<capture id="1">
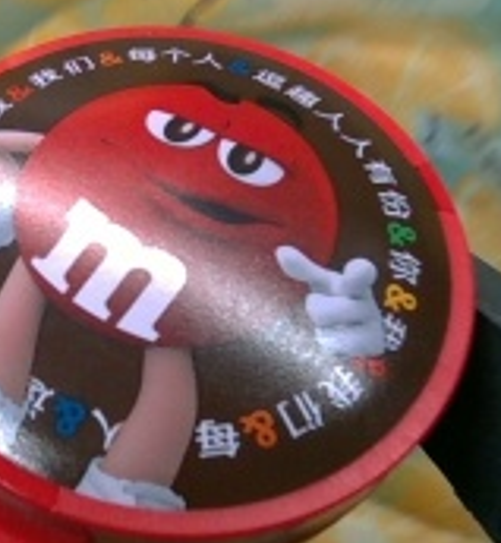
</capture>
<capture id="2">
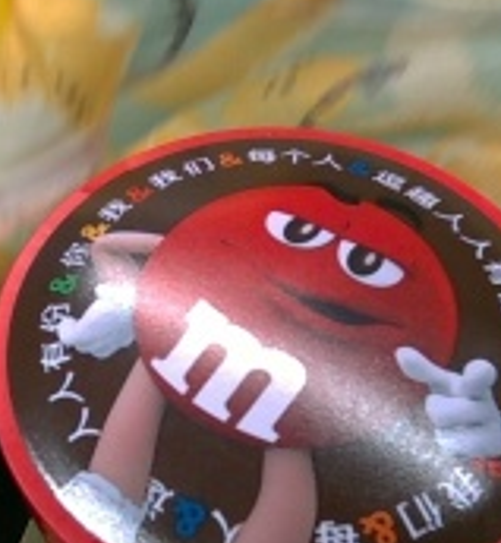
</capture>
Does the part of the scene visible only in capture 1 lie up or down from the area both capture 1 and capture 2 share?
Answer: down
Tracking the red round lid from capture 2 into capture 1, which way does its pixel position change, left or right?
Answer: left
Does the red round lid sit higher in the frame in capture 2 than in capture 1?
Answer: no
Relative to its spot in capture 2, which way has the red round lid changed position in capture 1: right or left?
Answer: left
